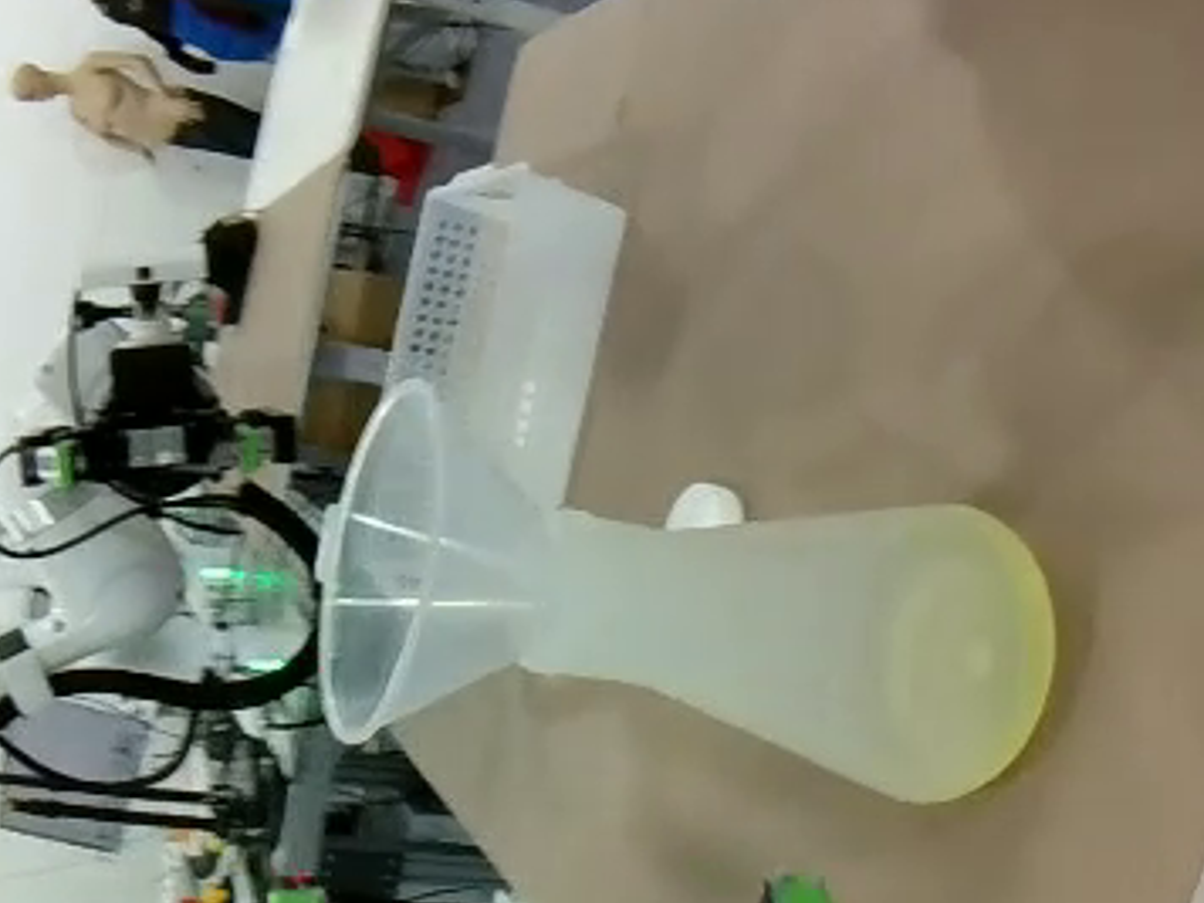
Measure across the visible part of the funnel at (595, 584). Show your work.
True size ≈ 23.1 cm
Endpoints: (326, 555), (1053, 634)
Size in the image = √((1053 − 326)² + (634 − 555)²) = 731 px
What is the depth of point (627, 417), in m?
0.689
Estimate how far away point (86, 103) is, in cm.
349.1
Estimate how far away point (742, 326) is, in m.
0.586
